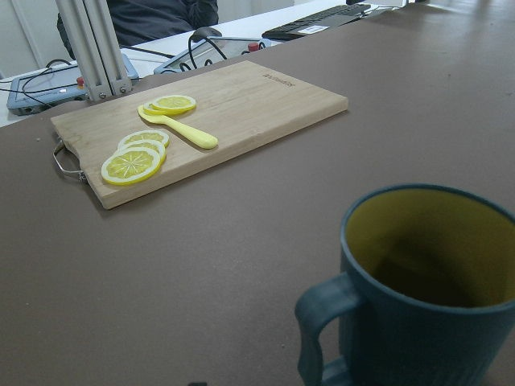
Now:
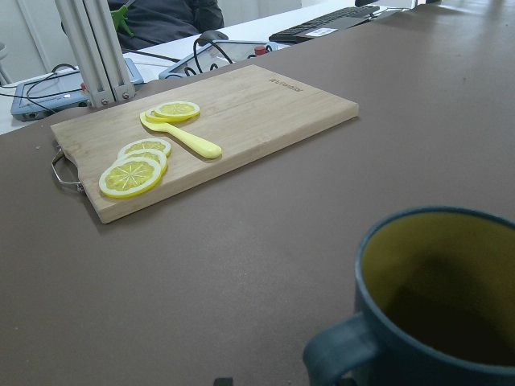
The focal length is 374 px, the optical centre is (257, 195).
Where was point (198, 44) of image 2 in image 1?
[192, 40]
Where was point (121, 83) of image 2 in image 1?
[119, 77]
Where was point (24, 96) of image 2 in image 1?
[20, 90]
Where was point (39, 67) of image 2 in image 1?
[32, 63]
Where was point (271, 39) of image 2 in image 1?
[264, 35]
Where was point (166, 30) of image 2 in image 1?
[160, 26]
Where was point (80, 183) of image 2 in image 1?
[83, 172]
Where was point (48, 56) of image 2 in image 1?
[41, 52]
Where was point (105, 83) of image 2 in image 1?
[103, 77]
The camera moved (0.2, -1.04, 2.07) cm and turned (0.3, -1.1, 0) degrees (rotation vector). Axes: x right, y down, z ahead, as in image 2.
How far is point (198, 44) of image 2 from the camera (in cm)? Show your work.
Match in image 1: (192, 40)
Lens distortion: small
With the camera's turn undone = (192, 40) rotated by (-0.3, 1.1, 0) degrees = (200, 43)
Disparity in x = 200 - 198 = 2 px, too small to triangulate
Depth by eye ≈ 121.5 cm
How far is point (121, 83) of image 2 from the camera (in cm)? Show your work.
Match in image 1: (119, 77)
Lens distortion: small
With the camera's turn undone = (119, 77) rotated by (-0.3, 1.1, 0) degrees = (127, 80)
Disparity in x = 127 - 121 = 6 px, too small to triangulate
Depth by eye ≈ 57.1 cm
